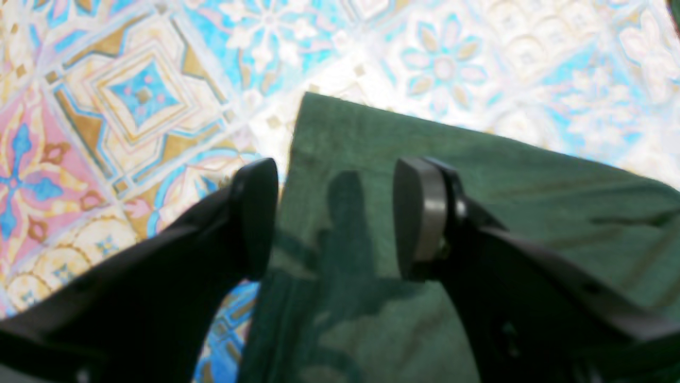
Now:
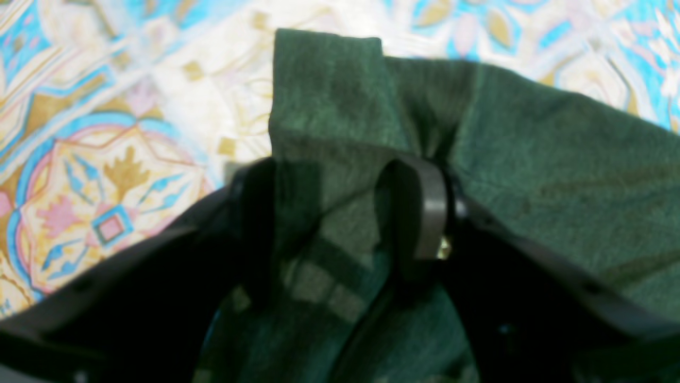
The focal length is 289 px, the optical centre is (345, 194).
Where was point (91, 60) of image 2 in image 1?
[209, 115]
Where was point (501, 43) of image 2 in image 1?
[462, 105]
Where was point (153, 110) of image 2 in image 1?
[249, 147]
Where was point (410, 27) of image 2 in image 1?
[406, 94]
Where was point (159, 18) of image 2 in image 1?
[251, 89]
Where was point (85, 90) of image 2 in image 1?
[206, 134]
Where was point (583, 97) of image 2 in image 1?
[512, 138]
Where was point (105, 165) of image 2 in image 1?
[218, 181]
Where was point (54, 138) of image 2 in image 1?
[185, 164]
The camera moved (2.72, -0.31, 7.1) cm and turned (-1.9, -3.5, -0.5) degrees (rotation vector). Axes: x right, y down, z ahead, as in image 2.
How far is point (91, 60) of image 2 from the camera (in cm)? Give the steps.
Match in image 1: (209, 115)
Lens distortion: small
Without the rotation = (209, 115) rotated by (1.9, 3.5, 0.5) degrees = (230, 106)
Shift in x = 230 - 91 = 139 px
Pixels from centre = 230 - 345 = -115 px
Depth = (focal length * move right - pixels from centre * move ahead) / shift = (289 * 2.72 - (-115) * 7.1) / 139 = (786.08 - (-816.5)) / 139 = 1602.58 / 139 = 11.5 cm
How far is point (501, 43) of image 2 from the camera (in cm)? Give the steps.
Match in image 1: (462, 105)
Lens distortion: small
Without the rotation = (462, 105) rotated by (1.9, 3.5, 0.5) degrees = (485, 93)
Shift in y = 93 - 43 = 50 px
Pixels from centre = 93 - 194 = -101 px
Depth = (focal length * move down - pixels from centre * move ahead) / shift = (289 * (-0.31) - (-101) * 7.1) / 50 = (-89.59 - (-717.1)) / 50 = 627.51 / 50 = 12.6 cm
